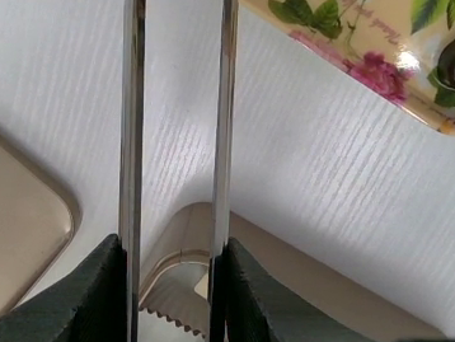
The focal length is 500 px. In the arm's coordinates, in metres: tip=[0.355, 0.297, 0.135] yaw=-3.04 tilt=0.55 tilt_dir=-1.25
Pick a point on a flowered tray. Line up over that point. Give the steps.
Flowered tray: at (332, 8)
Where the gripper would land: (206, 145)
Error right in the image ≈ 0.056 m
Error up in the image ≈ 0.068 m
Image right, in the arm's axes = (cos(yaw), sin(yaw)) = (cos(-3.04), sin(-3.04)) = (-0.995, -0.101)
Image up, in the arm's axes = (-sin(yaw), cos(yaw)) = (0.101, -0.995)
Move = error right × image right + error up × image up = 0.056 × (-0.995, -0.101) + 0.068 × (0.101, -0.995) = (-0.049, -0.073) m
Target = tip + move = (0.355, 0.297) + (-0.049, -0.073) = (0.306, 0.224) m
Distance to move = √((-0.049)² + (-0.073)²) = 0.088 m
Already lined up (within 0.02 m)? 0.088 ≥ 0.02, so no
